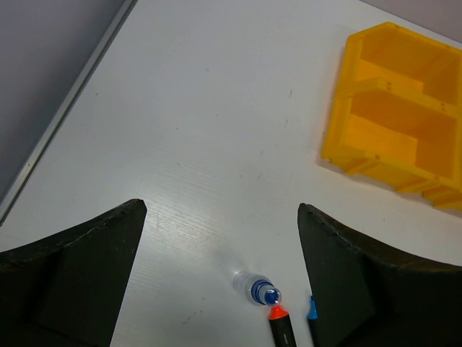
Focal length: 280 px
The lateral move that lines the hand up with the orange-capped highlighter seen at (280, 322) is 6.8 centimeters right.
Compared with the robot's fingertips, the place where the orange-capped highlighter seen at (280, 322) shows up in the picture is lower.
